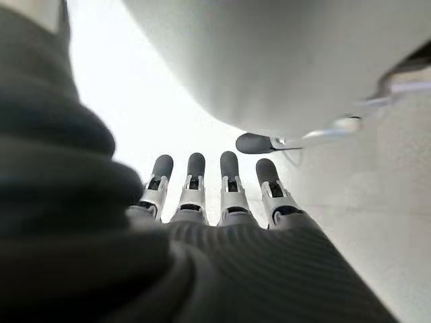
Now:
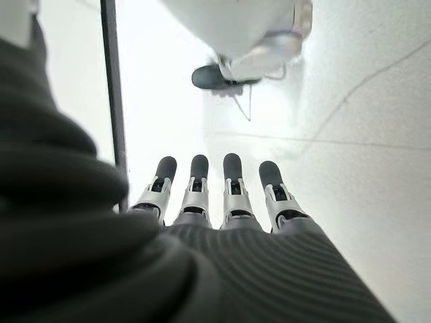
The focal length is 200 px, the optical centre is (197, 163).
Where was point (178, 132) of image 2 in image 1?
[168, 96]
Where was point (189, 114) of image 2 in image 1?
[174, 78]
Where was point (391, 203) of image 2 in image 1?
[372, 161]
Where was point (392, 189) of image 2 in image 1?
[372, 146]
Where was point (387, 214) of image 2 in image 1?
[367, 173]
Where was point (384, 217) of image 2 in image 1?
[363, 175]
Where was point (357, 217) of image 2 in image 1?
[335, 174]
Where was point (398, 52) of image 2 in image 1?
out of view
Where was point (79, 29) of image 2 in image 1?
[73, 14]
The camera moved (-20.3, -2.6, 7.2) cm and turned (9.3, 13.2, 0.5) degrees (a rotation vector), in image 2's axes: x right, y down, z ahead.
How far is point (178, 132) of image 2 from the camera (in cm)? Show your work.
In image 1: (168, 96)
Lens distortion: small
Without the rotation = (168, 96) rotated by (-9.3, -13.2, -0.5) degrees = (120, 128)
Parallax in x = 120 - 178 = -58 px
Pixels from centre = 120 - 197 = -77 px
Depth = (focal length · move right - pixels from centre · move ahead) / parallax = (200 · (-20.3) - (-77) · 7.2) / (-58) = (-4060 - (-554.4)) / (-58) = -3505.6 / (-58) = 60.4 cm
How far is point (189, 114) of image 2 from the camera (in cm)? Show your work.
In image 1: (174, 78)
Lens distortion: small
Without the rotation = (174, 78) rotated by (-9.3, -13.2, -0.5) degrees = (127, 111)
Parallax in x = 127 - 189 = -62 px
Pixels from centre = 127 - 197 = -70 px
Depth = (focal length · move right - pixels from centre · move ahead) / parallax = (200 · (-20.3) - (-70) · 7.2) / (-62) = (-4060 - (-504)) / (-62) = -3556 / (-62) = 57.4 cm
